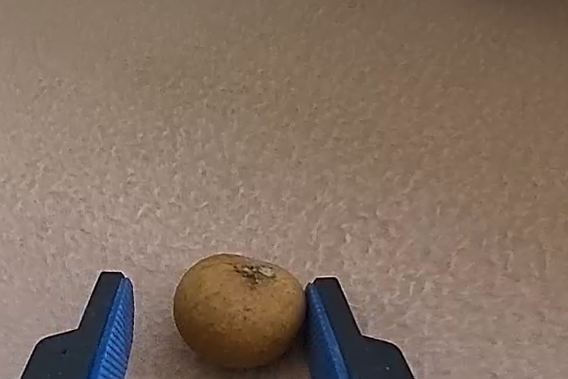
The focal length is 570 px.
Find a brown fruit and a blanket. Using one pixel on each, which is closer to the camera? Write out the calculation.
Brown fruit: at (238, 311), depth ≈ 10.9 cm
Blanket: at (301, 82), depth ≈ 16.5 cm
Depths: 10.9 < 16.5
Closer: brown fruit
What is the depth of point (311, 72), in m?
0.167
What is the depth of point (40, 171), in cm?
16.6
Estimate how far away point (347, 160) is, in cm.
14.7
